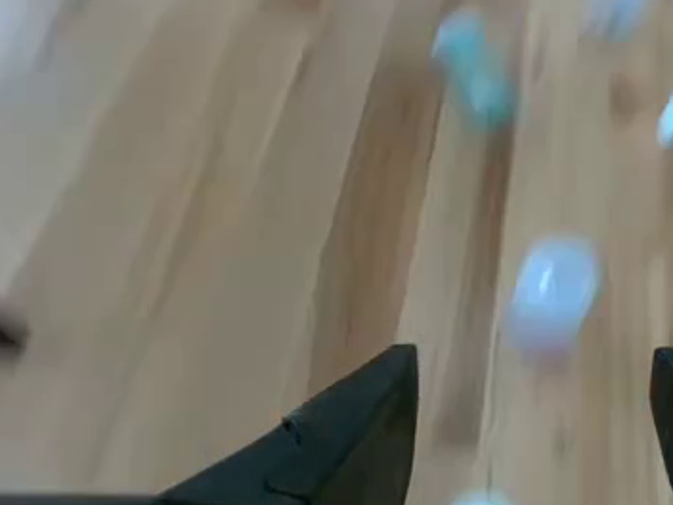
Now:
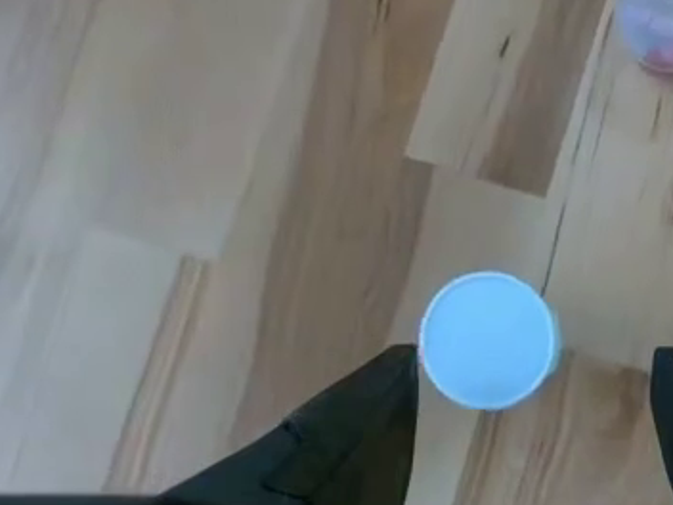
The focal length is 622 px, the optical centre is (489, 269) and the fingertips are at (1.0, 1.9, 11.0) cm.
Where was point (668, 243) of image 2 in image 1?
[560, 467]
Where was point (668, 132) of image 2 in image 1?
[546, 400]
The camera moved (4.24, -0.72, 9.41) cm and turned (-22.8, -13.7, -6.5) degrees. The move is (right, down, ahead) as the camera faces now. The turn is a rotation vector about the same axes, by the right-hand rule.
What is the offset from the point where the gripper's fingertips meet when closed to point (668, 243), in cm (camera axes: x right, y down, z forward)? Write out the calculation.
Match in image 1: (560, 467)
Lens distortion: small
Without the rotation = (560, 467) rotated by (22.8, 13.7, 6.5) degrees = (703, 231)
Disparity in x = 703 − 668 = 35 px
Pixels from centre = 703 − 489 = 214 px
Depth = (focal length × move right − pixels from centre × move ahead) ÷ disparity = (622 × 4.24 − 214 × 9.41) ÷ 35 = (2637.28 − 2013.74) ÷ 35 = 623.54 ÷ 35 = 17.8 cm
Right of the camera = (x − centre x) × depth ÷ focal length = (668 − 489) × 17.8 ÷ 622 = 5.1 cm
Down from the camera = (y − centre y) × depth ÷ focal length = (243 − 269) × 17.8 ÷ 622 = -0.7 cm
From the fingertips = (right, down, depth) − fingertips = (5.1, -0.7, 17.8) − (1.0, 1.9, 11.0) = (4.1, -2.6, 6.8) cm
If I closed now, would that point be between the fingertips? no
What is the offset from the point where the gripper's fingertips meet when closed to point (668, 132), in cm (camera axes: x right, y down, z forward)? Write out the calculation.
Match in image 1: (546, 400)
Lens distortion: small
Without the rotation = (546, 400) rotated by (22.8, 13.7, 6.5) degrees = (702, 164)
Disparity in x = 702 − 668 = 34 px
Pixels from centre = 702 − 489 = 213 px
Depth = (focal length × move right − pixels from centre × move ahead) ÷ disparity = (622 × 4.24 − 213 × 9.41) ÷ 34 = (2637.28 − 2004.33) ÷ 34 = 632.95 ÷ 34 = 18.6 cm
Right of the camera = (x − centre x) × depth ÷ focal length = (668 − 489) × 18.6 ÷ 622 = 5.4 cm
Down from the camera = (y − centre y) × depth ÷ focal length = (132 − 269) × 18.6 ÷ 622 = -4.1 cm
From the fingertips = (right, down, depth) − fingertips = (5.4, -4.1, 18.6) − (1.0, 1.9, 11.0) = (4.4, -6.0, 7.6) cm
If I closed now, would that point be between the fingertips? no
